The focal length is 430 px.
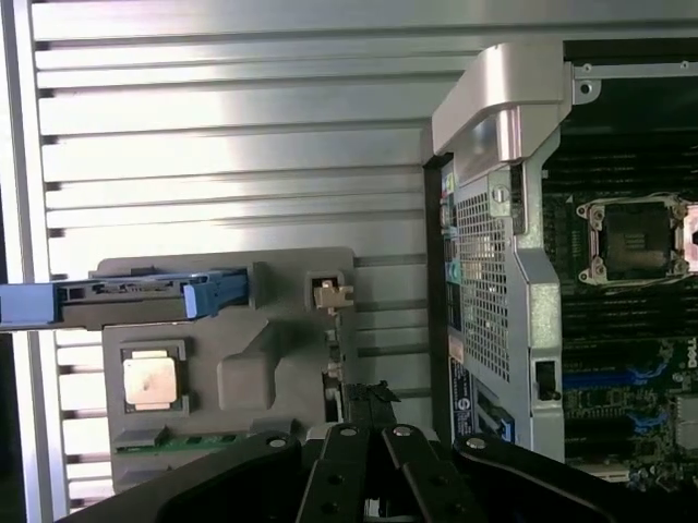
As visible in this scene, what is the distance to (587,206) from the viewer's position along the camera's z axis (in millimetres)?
361

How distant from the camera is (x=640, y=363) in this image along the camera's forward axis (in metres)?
0.367

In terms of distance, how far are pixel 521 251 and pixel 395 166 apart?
0.178 meters

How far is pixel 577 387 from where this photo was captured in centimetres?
36.5

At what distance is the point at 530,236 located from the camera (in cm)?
22.5

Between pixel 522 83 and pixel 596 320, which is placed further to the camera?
pixel 596 320

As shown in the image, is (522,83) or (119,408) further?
(119,408)

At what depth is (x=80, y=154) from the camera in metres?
0.369

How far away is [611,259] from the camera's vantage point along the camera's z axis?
36.3 cm

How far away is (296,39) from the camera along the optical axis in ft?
1.209

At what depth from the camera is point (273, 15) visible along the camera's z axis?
367 mm

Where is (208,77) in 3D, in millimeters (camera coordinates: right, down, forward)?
(-120, -163, 368)

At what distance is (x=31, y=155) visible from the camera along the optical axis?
0.368 metres

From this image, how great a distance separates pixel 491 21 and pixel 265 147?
0.738ft

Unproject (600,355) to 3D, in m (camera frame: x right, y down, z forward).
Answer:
(0.217, 0.077, 0.366)

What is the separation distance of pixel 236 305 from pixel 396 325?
0.468ft

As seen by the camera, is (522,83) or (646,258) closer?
(522,83)

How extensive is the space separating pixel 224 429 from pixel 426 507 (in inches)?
13.30

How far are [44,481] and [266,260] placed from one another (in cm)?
27.8

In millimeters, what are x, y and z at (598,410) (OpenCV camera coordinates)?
(217, 125, 368)

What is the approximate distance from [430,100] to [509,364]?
0.241 meters
